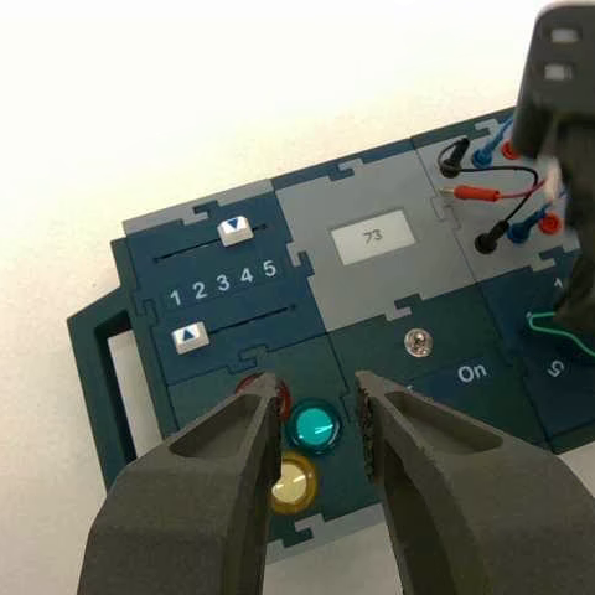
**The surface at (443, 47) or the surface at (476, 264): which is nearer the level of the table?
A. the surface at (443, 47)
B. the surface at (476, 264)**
A. the surface at (443, 47)

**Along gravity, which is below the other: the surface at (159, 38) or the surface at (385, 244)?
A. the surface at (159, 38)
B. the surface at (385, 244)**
A. the surface at (159, 38)

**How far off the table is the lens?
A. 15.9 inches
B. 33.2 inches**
A. 15.9 inches

